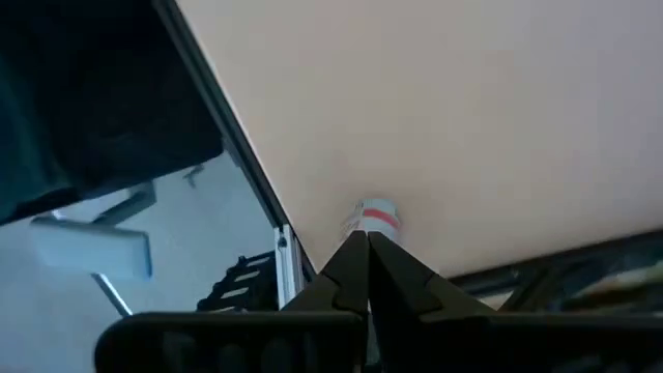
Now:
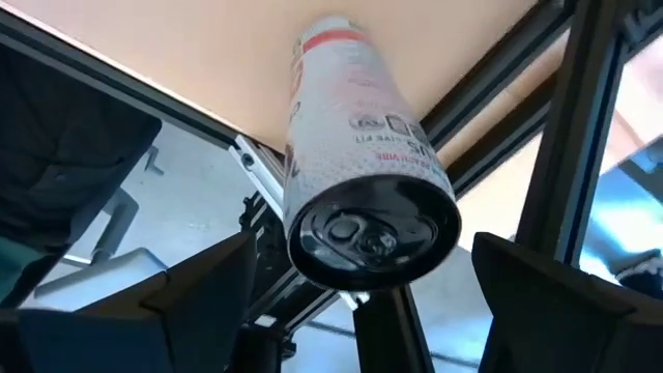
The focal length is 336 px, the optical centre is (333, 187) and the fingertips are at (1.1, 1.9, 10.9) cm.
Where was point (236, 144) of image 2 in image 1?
[282, 228]
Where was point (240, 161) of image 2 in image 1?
[277, 240]
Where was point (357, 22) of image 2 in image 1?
[400, 215]
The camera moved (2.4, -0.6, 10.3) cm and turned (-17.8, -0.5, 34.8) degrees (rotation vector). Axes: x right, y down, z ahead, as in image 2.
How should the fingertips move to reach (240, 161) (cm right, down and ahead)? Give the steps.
Same point in image 1: (277, 240)
Lens distortion: small
With the camera's turn undone = (277, 240) rotated by (17.8, 0.5, -34.8) degrees = (290, 163)
Shift in x = 290 - 240 = 50 px
Pixels from centre = 290 - 333 = -43 px
Depth = (focal length × move right - pixels from centre × move ahead) / shift = (336 × 2.4 - (-43) × 10.3) / 50 = (806.4 - (-442.9)) / 50 = 1249.3 / 50 = 25.0 cm
Right of the camera = (x - centre x) × depth / focal length = (240 - 333) × 25.0 / 336 = -6.9 cm
Down from the camera = (y - centre y) × depth / focal length = (161 - 187) × 25.0 / 336 = -1.9 cm
Offset = (right, down, depth) - fingertips = (-6.9, -1.9, 25.0) - (1.1, 1.9, 10.9) = (-8.0, -3.8, 14.1) cm
Between the fingers? no
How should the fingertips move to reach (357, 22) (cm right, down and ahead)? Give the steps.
Same point in image 1: (400, 215)
Lens distortion: too large to triangulate
Depth ≈ 20.6 cm
Right of the camera = (x - centre x) × depth / focal length = (357 - 333) × 20.6 / 336 = 1.5 cm
Down from the camera = (y - centre y) × depth / focal length = (22 - 187) × 20.6 / 336 = -10.1 cm
Offset = (right, down, depth) - fingertips = (1.5, -10.1, 20.6) - (1.1, 1.9, 10.9) = (0.4, -12.0, 9.7) cm
Between the fingers? no
